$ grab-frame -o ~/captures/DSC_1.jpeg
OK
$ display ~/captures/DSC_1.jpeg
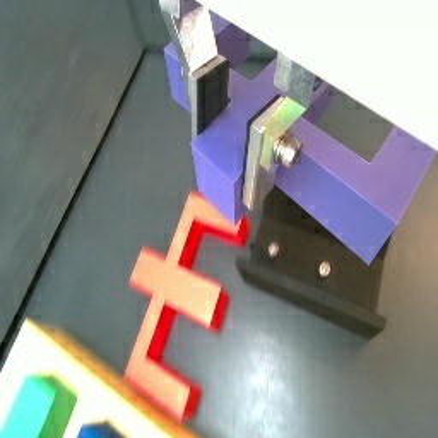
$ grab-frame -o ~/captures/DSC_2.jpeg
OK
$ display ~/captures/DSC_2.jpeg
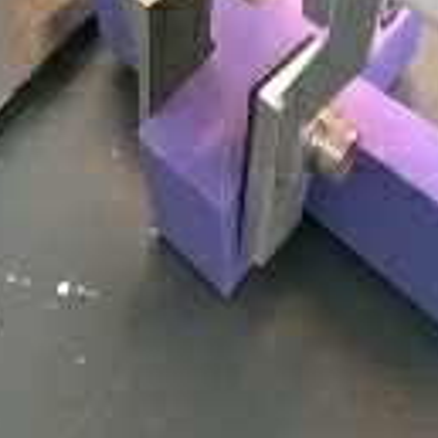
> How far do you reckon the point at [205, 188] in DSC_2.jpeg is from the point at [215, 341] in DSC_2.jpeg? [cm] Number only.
3.2
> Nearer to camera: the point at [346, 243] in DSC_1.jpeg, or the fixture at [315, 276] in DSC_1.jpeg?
point at [346, 243] in DSC_1.jpeg
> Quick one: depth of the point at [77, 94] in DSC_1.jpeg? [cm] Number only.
40.0
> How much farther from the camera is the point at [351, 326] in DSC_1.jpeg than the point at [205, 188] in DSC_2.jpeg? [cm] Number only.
8.5
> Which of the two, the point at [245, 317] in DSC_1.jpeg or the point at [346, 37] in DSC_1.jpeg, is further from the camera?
point at [245, 317] in DSC_1.jpeg
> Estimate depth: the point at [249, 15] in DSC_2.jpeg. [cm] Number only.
17.3
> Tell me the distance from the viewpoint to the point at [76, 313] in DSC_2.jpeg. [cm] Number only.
15.1
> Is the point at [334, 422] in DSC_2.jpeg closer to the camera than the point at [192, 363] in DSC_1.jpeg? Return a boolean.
true
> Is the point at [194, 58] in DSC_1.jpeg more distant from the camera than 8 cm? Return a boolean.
true
